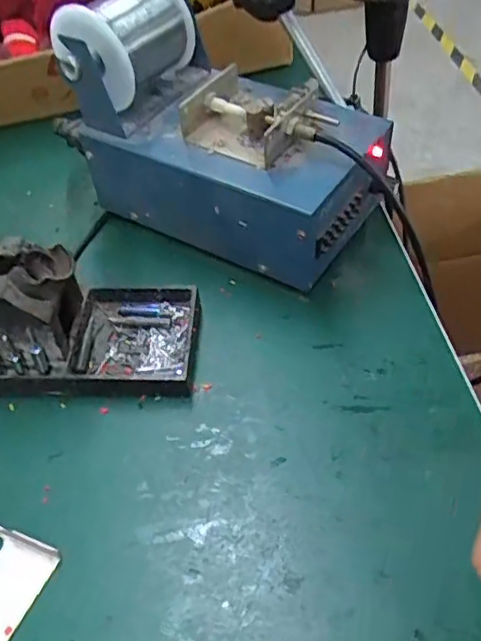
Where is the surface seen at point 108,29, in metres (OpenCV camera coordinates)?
(-0.083, -0.183, 0.412)

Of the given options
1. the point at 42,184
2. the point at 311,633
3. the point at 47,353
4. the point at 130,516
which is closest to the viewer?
the point at 311,633

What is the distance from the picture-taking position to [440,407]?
356mm

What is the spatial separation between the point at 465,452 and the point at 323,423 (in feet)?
0.256

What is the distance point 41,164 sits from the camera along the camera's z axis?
56.0cm

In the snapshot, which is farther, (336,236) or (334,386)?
(336,236)

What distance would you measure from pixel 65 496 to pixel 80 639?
0.074m

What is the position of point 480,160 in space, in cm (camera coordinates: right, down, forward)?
(100.3, -66.7, 265.7)

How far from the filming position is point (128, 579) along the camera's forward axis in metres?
0.303

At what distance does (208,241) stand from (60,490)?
196mm

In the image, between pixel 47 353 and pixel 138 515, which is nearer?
pixel 138 515

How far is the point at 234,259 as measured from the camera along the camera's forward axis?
0.444m

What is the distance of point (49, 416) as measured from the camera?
14.63 inches

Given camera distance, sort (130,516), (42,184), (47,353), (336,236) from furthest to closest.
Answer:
1. (42,184)
2. (336,236)
3. (47,353)
4. (130,516)

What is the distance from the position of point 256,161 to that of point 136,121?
0.326 feet

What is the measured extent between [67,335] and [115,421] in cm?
6.2

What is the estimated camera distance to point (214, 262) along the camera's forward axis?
0.455 meters

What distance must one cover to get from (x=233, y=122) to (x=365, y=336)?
0.569 ft

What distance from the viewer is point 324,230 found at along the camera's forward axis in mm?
401

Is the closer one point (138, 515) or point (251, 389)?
point (138, 515)

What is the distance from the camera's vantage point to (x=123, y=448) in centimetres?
35.3

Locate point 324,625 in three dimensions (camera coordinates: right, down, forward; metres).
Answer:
(0.038, 0.138, 0.281)

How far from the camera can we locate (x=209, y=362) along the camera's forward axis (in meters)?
0.390
